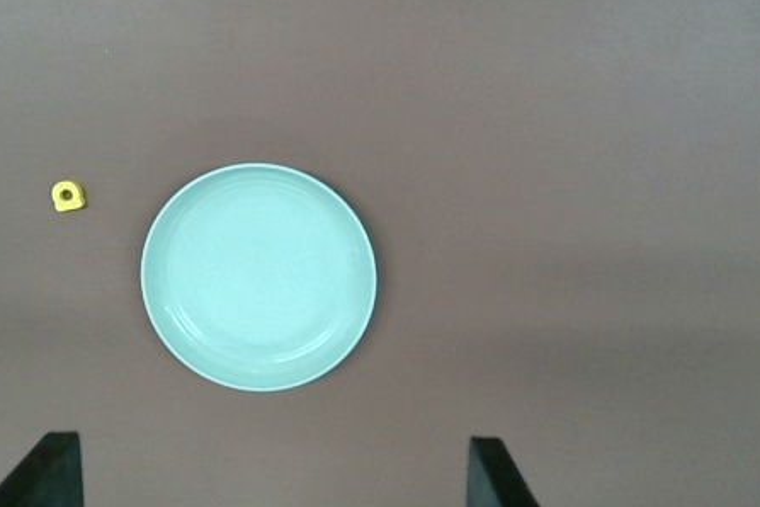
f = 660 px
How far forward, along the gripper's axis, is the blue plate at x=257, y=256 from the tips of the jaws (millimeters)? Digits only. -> 406
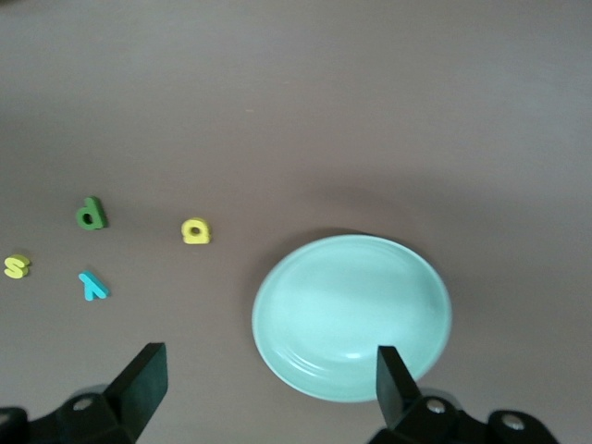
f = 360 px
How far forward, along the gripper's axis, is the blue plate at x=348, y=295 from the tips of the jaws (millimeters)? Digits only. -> 205
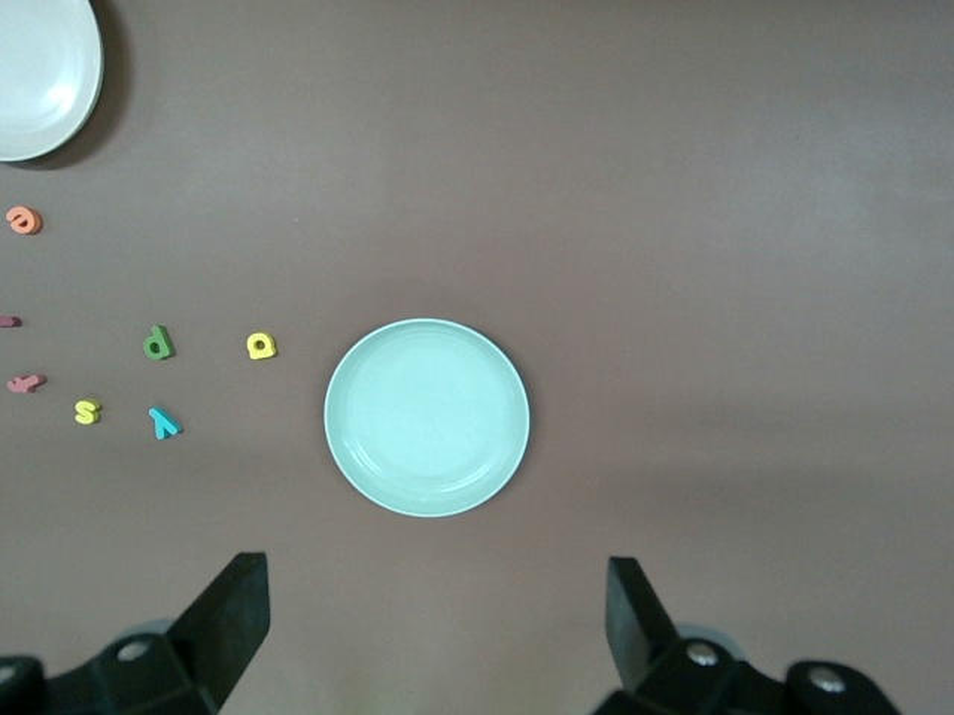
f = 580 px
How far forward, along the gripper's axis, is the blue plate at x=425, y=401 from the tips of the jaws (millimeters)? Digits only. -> 409
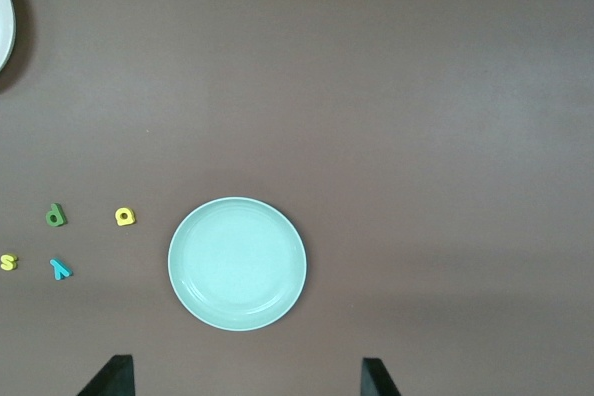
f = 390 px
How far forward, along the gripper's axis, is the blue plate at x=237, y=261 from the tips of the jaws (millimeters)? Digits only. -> 407
